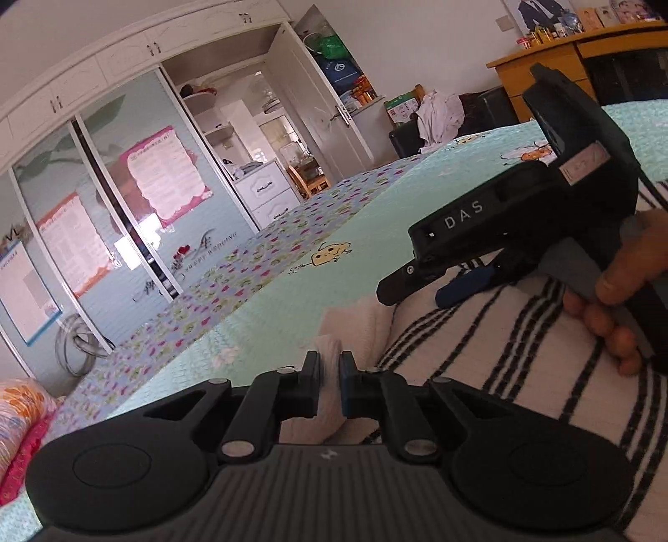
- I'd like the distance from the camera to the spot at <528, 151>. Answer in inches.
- The depth is 17.7in.
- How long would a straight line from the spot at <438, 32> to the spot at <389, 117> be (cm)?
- It comes to 84.1cm.
